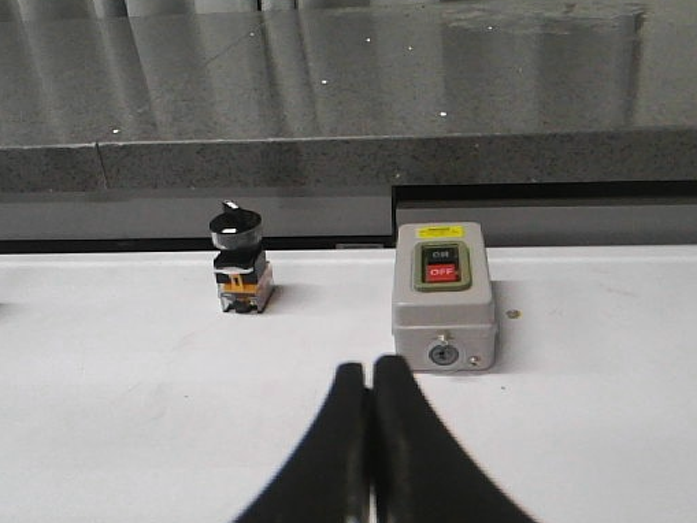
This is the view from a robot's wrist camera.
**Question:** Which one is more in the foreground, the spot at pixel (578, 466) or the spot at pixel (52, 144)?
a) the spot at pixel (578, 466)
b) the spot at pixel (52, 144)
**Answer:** a)

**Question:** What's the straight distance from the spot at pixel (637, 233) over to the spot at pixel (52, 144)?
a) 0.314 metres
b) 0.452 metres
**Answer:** b)

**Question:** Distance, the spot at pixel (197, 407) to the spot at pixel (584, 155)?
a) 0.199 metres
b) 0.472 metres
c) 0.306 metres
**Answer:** c)

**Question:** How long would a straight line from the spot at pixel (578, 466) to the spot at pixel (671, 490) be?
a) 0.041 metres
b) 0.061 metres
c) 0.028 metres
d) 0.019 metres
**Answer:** a)

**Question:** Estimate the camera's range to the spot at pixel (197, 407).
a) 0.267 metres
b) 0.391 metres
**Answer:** b)

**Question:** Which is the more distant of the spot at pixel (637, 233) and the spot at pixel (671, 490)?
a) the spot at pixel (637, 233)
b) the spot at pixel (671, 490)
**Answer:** a)

